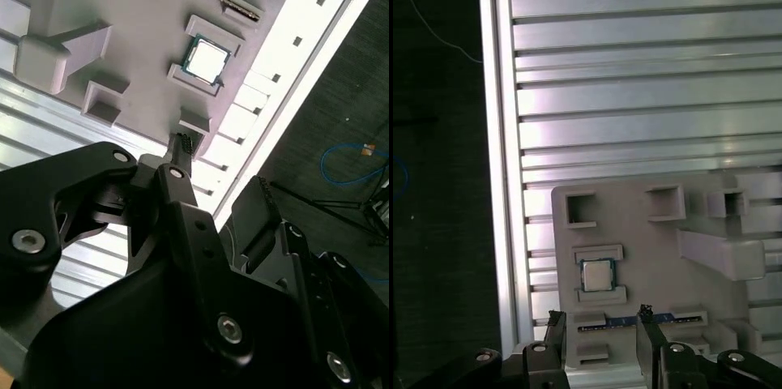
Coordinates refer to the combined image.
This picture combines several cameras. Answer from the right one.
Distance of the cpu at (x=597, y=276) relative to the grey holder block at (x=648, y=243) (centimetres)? 7.0 centimetres
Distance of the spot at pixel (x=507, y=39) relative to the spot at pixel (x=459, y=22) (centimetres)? 106.3 centimetres
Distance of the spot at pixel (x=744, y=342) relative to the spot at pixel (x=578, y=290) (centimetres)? 18.9 centimetres
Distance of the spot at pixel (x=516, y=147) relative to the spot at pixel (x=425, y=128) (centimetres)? 102.2 centimetres
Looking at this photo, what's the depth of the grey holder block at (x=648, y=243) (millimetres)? 371 millimetres
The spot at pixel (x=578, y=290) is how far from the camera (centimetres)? 35.9 centimetres
